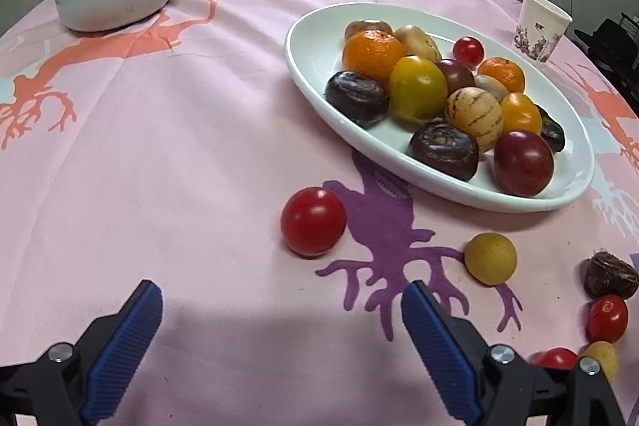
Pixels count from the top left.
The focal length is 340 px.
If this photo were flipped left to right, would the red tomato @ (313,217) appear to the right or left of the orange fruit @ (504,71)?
Right

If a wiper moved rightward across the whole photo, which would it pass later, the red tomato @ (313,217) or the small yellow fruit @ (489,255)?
The small yellow fruit

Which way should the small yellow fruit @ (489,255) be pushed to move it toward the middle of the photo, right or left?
Left

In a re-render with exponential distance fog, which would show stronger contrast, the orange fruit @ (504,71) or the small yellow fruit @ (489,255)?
The small yellow fruit

